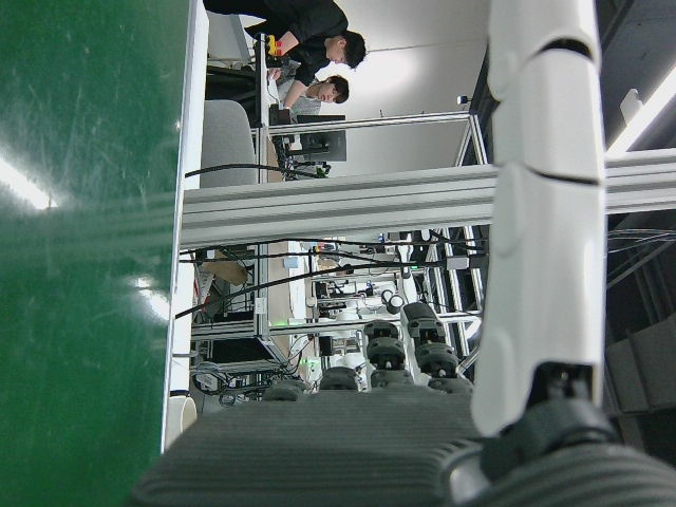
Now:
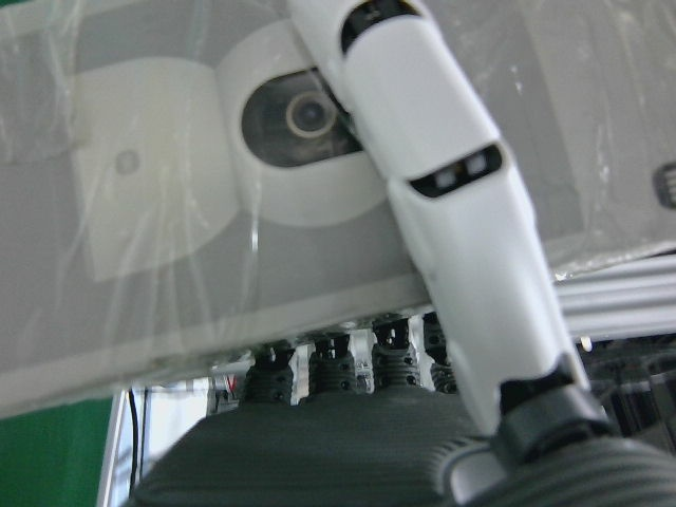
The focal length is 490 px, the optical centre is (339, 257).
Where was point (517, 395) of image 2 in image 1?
on the gripper
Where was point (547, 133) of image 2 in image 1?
out of view
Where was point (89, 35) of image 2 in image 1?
out of view
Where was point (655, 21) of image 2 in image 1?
out of view
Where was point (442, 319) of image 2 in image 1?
on the gripper
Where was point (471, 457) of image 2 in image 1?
on the gripper
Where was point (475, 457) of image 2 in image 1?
on the gripper
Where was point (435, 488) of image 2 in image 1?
on the gripper
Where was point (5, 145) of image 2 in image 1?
out of view
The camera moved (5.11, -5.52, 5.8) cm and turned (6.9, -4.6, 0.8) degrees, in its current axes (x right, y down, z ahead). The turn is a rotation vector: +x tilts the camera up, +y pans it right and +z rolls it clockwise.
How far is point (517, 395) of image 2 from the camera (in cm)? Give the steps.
In image 1: it moves with the camera, so can't triangulate
Depth by eye: about 7.5 cm
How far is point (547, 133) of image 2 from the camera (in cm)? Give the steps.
In image 1: out of view, so can't triangulate
Depth by eye: about 10.3 cm
